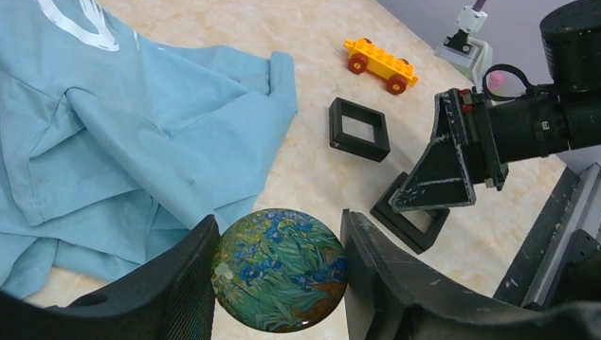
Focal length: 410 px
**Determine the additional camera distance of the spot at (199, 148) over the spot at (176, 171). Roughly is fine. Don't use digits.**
four inches

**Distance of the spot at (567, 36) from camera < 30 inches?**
yes

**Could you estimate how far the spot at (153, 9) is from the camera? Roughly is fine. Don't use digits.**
twenty inches

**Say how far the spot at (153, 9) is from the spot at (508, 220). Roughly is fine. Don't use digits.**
twenty-one inches

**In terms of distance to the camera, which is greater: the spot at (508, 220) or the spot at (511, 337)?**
the spot at (508, 220)

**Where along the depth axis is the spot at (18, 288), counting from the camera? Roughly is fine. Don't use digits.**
ten inches

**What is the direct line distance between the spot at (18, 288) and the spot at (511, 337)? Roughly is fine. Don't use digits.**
twelve inches

